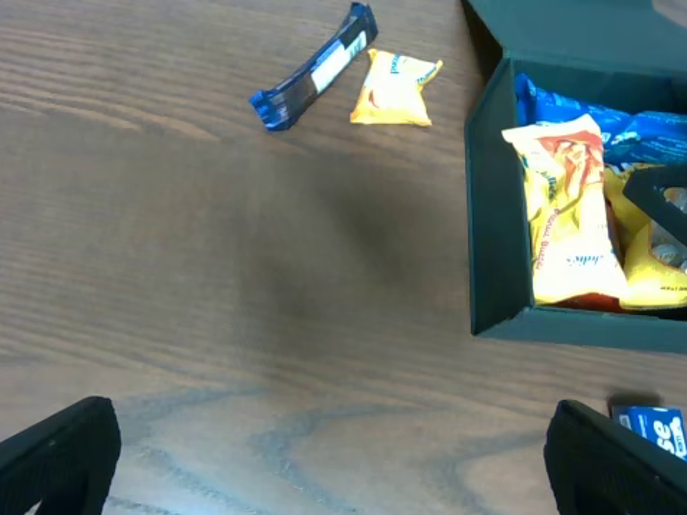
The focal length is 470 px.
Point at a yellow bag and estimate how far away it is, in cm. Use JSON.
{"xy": [560, 148], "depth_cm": 29.4}
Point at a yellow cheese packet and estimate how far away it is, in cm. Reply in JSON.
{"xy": [391, 105], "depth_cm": 36.5}
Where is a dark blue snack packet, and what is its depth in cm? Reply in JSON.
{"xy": [278, 102], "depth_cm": 35.5}
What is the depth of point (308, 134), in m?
0.376
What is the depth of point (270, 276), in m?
0.332
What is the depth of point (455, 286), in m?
0.342
